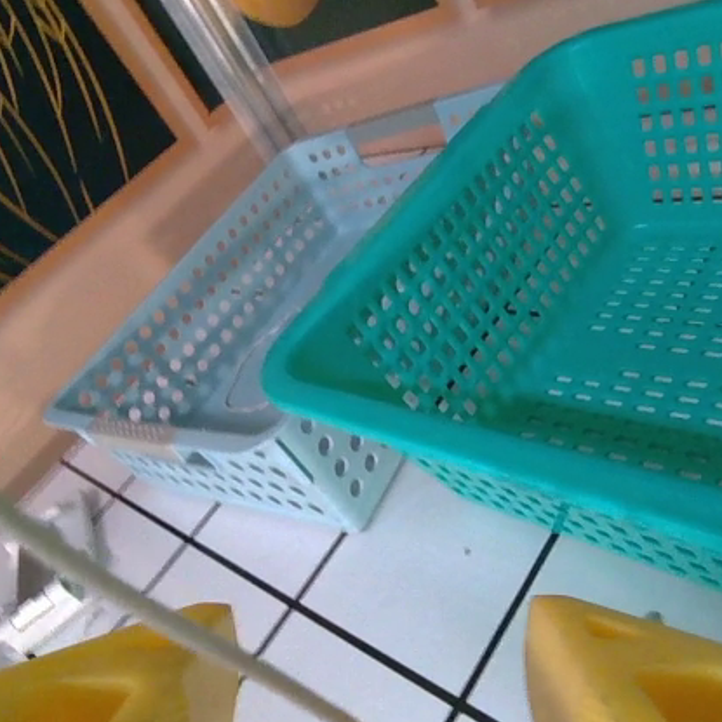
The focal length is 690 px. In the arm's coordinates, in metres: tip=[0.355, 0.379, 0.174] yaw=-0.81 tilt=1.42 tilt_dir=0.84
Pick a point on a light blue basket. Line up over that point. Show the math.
Light blue basket: at (173, 401)
Spot straight below the gripper: below the picture
Error right in the picture ≈ -0.213 m
Error up in the picture ≈ 0.314 m
Picture right, in the arm's axes = (cos(yaw), sin(yaw)) = (cos(-0.81), sin(-0.81)) = (0.689, -0.724)
Picture up, in the arm's axes = (-sin(yaw), cos(yaw)) = (0.724, 0.689)
Move = error right * picture right + error up * picture up = -0.213 * (0.689, -0.724) + 0.314 * (0.724, 0.689) = (0.081, 0.371) m
Goal = tip + move = (0.355, 0.379) + (0.081, 0.371) = (0.436, 0.750) m
Distance to move = sqrt(0.081^2 + 0.371^2) = 0.380 m
Already lined up (within 0.02 m)? 0.380 >= 0.02, so no
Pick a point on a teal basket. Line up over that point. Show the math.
Teal basket: at (632, 315)
Spot straight below the gripper: below the picture
Error right in the picture ≈ 0.073 m
Error up in the picture ≈ 0.240 m
Picture right, in the arm's axes = (cos(yaw), sin(yaw)) = (cos(-0.81), sin(-0.81)) = (0.689, -0.724)
Picture up, in the arm's axes = (-sin(yaw), cos(yaw)) = (0.724, 0.689)
Move = error right * picture right + error up * picture up = 0.073 * (0.689, -0.724) + 0.240 * (0.724, 0.689) = (0.224, 0.113) m
Goal = tip + move = (0.355, 0.379) + (0.224, 0.113) = (0.579, 0.492) m
Distance to move = sqrt(0.224^2 + 0.113^2) = 0.251 m
Already lined up (within 0.02 m)? 0.251 >= 0.02, so no
